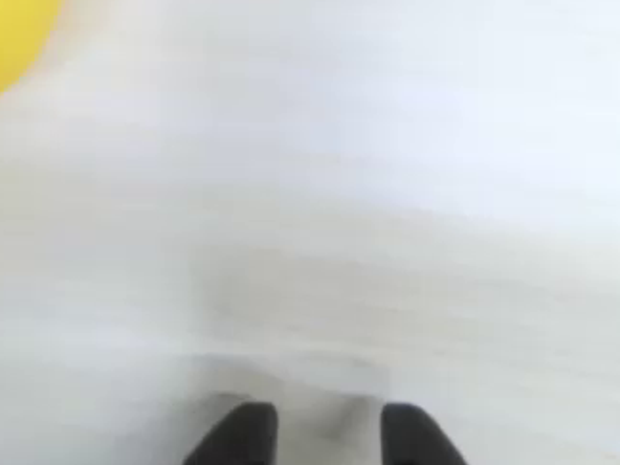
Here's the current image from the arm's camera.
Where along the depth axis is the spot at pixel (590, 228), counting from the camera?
approximately 132 mm
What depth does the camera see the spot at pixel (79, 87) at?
approximately 122 mm
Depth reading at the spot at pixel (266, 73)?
approximately 125 mm
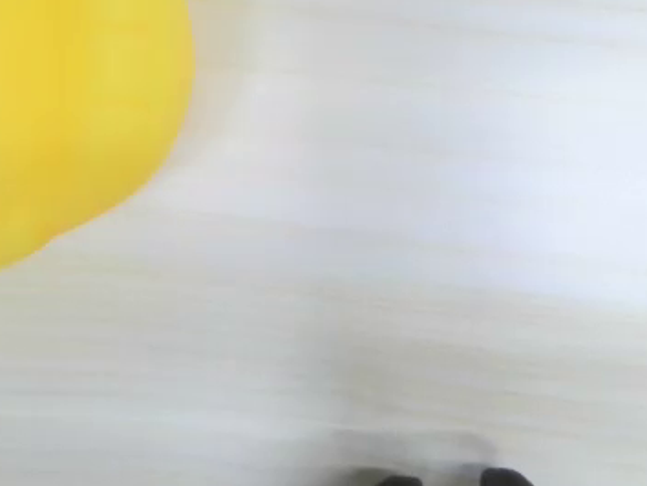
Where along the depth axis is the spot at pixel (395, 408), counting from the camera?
approximately 126 mm
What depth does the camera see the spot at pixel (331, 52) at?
approximately 132 mm
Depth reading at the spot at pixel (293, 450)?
approximately 127 mm
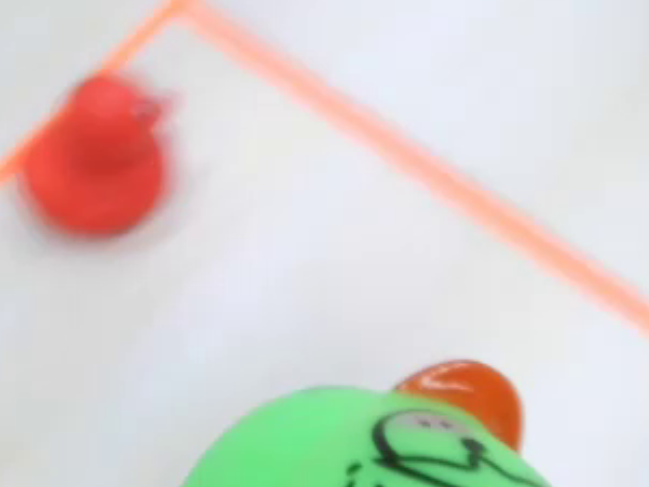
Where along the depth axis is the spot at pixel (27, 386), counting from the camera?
approximately 254 mm
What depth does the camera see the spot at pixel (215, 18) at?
approximately 339 mm
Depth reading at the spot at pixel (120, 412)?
approximately 253 mm
